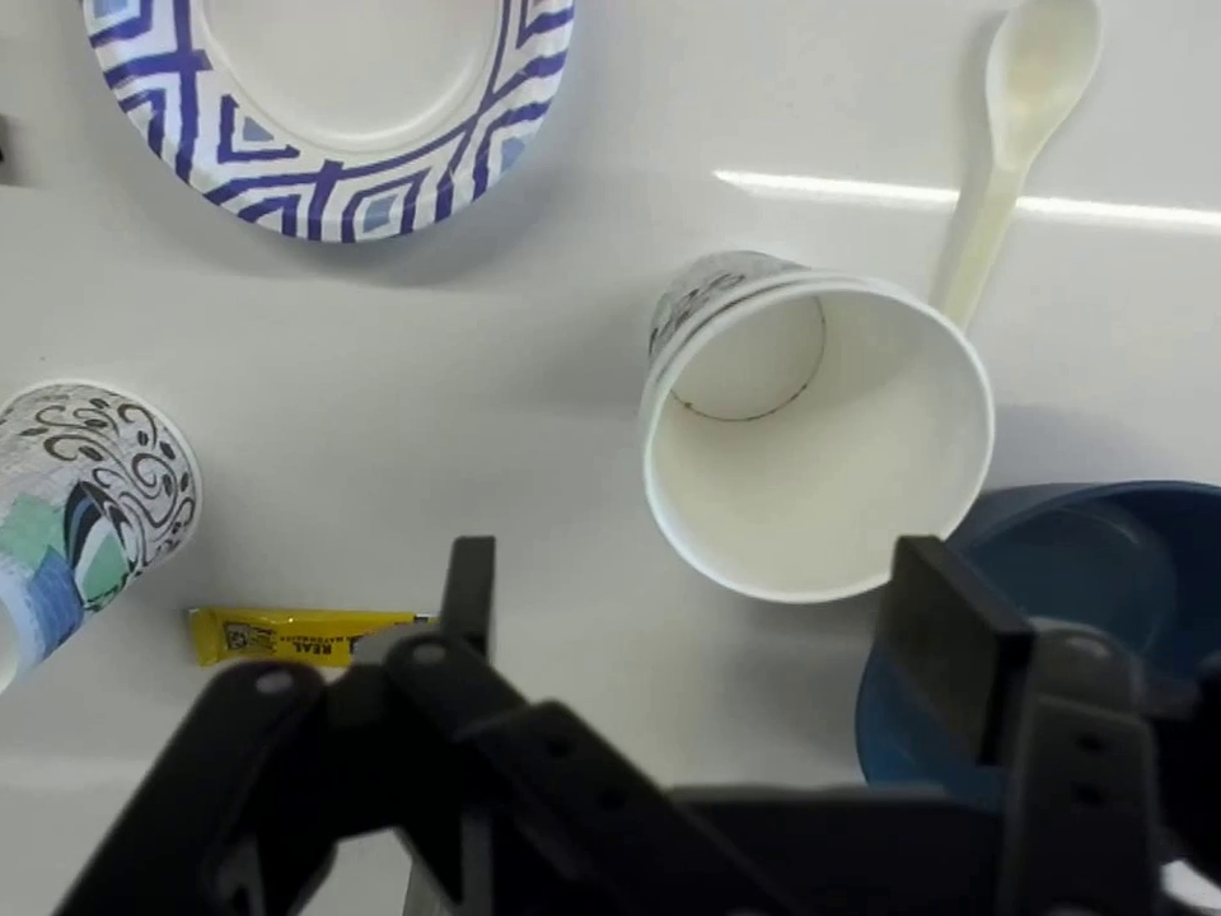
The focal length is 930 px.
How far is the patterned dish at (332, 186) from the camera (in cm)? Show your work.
Actual span ~ 12.9 cm
Edges: (132, 121), (541, 121)
Span in the image = 541 - 132 = 409 px
Distance from the camera = focal length * actual span / span in the image = 930 * 12.9 / 409 = 29.3 cm
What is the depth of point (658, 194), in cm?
33.4
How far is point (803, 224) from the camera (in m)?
0.34
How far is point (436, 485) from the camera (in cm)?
38.3
